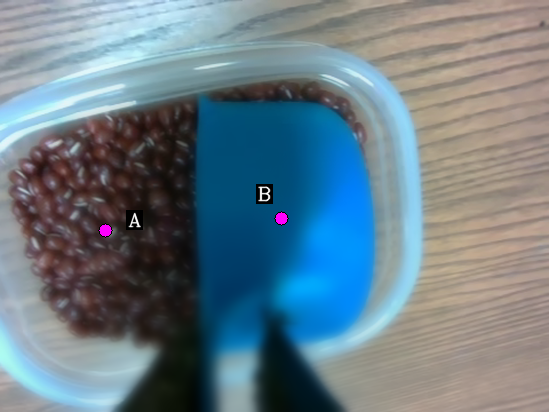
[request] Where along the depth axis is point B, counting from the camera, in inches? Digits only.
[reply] 4
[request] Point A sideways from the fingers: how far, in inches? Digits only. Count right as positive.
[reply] -2
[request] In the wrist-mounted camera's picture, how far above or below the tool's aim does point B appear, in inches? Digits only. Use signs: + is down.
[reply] -1
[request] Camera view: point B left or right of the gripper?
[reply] right
